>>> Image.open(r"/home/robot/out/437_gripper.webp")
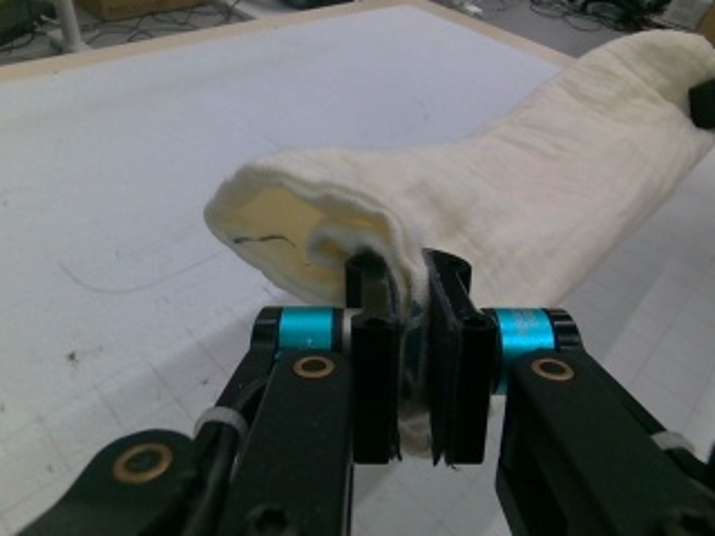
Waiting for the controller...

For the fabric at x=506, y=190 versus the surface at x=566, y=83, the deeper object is the surface at x=566, y=83.
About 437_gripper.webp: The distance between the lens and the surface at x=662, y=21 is 286 centimetres.
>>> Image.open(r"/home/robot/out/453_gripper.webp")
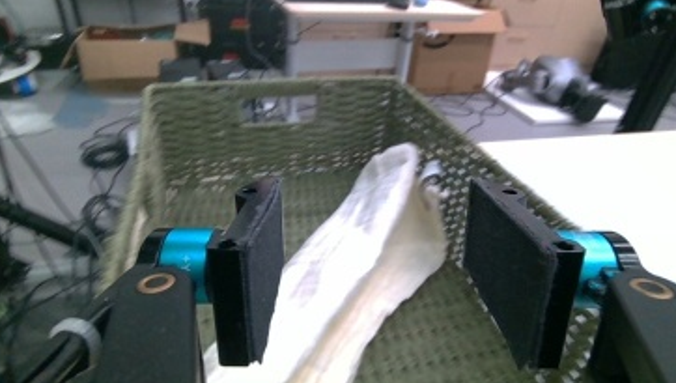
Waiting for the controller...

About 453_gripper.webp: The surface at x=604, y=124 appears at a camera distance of 236 centimetres.
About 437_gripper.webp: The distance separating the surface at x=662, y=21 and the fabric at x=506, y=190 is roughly 352 centimetres.
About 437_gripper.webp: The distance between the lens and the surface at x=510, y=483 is 7 centimetres.
